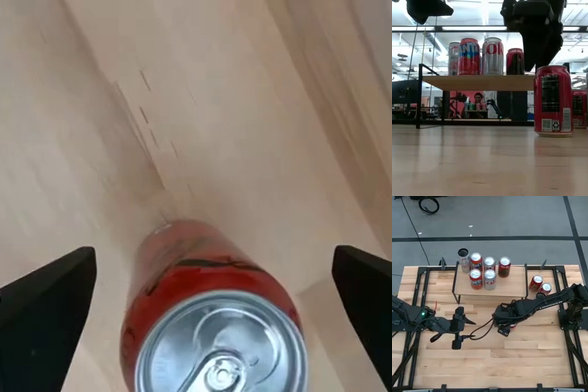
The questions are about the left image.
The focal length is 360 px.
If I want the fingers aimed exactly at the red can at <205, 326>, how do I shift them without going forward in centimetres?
left 0.5 cm, down 1.8 cm
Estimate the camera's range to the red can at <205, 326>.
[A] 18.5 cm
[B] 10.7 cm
[B] 10.7 cm
